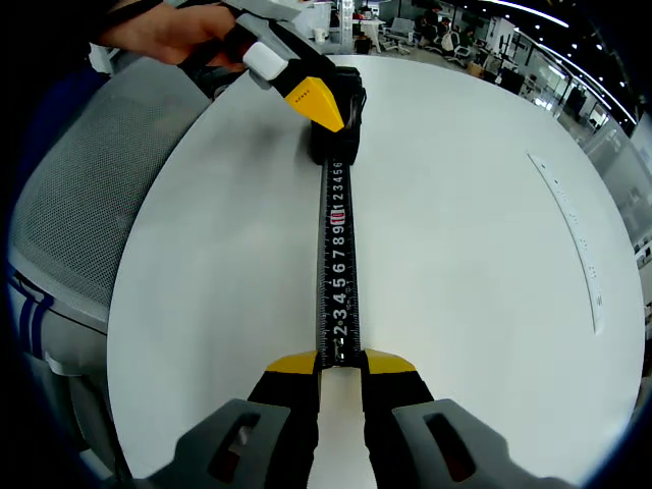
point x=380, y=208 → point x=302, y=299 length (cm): 10
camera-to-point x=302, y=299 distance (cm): 14
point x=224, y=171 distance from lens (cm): 21
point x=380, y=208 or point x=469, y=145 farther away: point x=469, y=145
